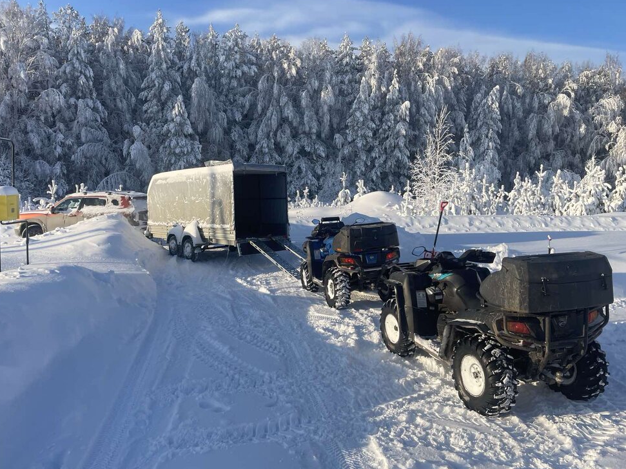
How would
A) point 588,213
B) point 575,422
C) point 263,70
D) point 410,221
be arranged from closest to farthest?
point 575,422 < point 410,221 < point 588,213 < point 263,70

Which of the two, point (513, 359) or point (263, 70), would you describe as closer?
point (513, 359)

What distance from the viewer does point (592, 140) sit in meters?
38.0

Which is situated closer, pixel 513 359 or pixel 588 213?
pixel 513 359

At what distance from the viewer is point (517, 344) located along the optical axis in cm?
408

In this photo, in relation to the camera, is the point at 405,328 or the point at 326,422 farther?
the point at 405,328

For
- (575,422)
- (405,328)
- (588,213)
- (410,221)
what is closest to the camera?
(575,422)

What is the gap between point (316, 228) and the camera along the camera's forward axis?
33.6 feet

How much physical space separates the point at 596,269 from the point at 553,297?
0.49m

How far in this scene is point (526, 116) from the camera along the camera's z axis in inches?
1572

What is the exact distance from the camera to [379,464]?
11.9 ft

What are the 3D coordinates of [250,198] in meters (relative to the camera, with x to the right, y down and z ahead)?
(-1.93, -1.12, 14.39)

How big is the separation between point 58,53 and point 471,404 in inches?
1424

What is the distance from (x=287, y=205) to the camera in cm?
1252

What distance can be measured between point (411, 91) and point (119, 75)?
73.2 ft

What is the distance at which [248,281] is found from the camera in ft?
34.6

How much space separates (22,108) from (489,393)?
114ft

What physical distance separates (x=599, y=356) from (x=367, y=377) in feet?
7.56

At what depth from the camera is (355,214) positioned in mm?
15346

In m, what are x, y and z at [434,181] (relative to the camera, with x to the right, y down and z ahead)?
(5.96, -2.58, 22.95)

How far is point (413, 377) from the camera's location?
5.27m

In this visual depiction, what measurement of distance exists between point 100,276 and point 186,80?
1235 inches

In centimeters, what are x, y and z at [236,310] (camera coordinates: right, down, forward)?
(-134, 132, 814)
